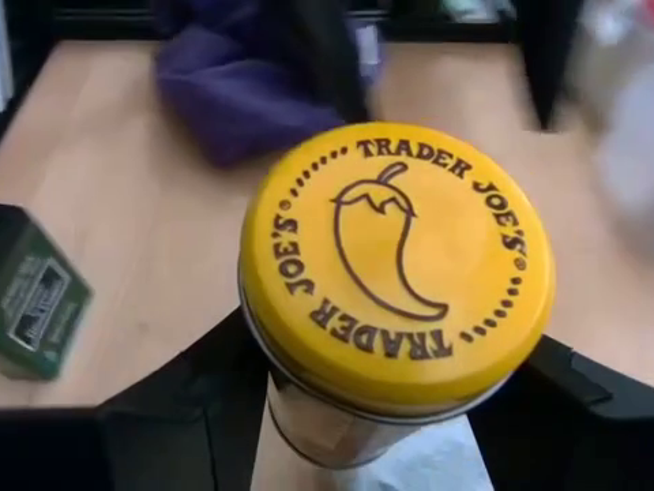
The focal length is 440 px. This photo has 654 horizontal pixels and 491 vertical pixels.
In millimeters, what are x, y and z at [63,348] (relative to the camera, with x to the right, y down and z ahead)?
(-151, 59, 245)

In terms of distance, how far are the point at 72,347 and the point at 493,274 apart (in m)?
0.259

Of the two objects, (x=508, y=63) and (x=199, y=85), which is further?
(x=508, y=63)

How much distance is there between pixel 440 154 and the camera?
2.95 inches

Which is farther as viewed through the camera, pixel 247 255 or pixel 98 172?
pixel 98 172

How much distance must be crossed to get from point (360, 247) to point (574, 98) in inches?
16.57

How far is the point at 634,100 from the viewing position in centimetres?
30.5

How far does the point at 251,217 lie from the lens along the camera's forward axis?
0.068 m

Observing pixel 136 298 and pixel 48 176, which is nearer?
pixel 136 298

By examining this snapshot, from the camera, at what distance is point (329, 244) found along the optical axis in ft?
0.215

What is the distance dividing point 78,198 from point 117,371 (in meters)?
0.139

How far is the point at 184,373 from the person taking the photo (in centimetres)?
6.7

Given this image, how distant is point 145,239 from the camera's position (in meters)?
0.292

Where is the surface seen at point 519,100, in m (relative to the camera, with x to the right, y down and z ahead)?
(0.174, -0.131, 0.400)

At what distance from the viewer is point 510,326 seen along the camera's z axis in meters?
0.062

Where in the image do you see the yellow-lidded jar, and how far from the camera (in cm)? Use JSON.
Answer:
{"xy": [394, 266], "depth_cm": 6.5}

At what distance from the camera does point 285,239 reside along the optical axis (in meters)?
0.066

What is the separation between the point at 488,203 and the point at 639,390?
1.33 inches
